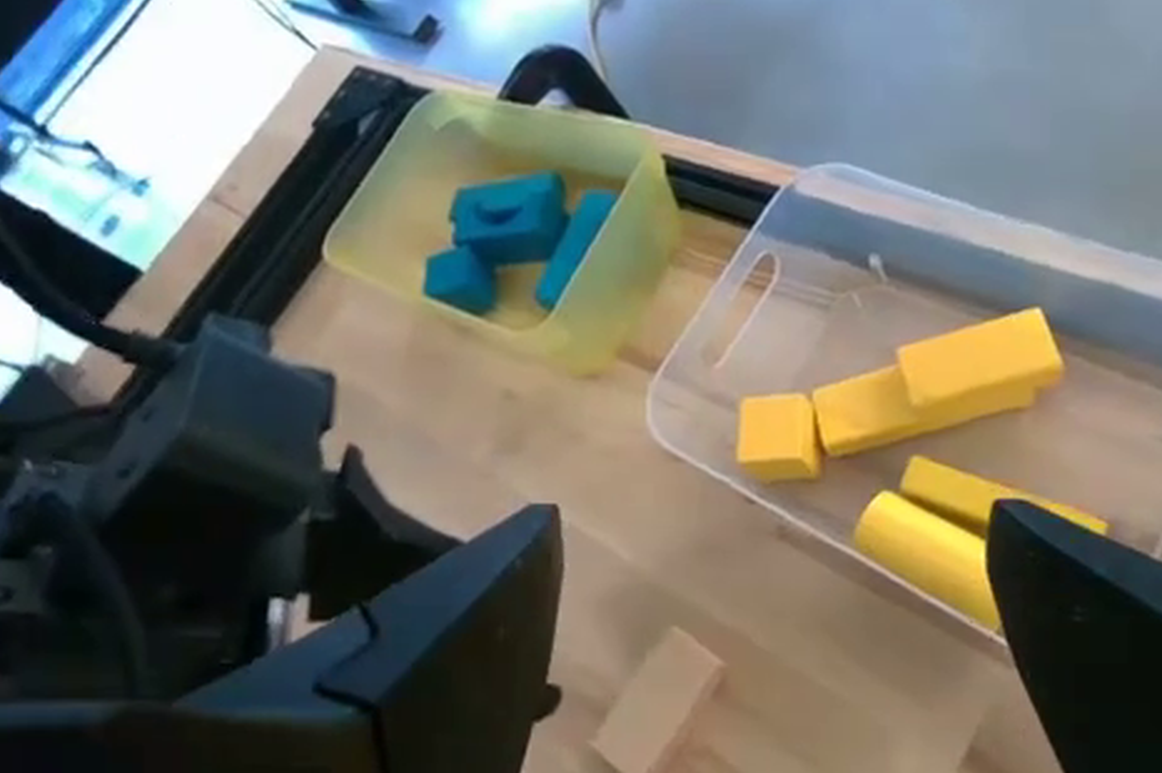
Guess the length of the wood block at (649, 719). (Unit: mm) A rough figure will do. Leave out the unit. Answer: 62
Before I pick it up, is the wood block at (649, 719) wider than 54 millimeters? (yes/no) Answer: No
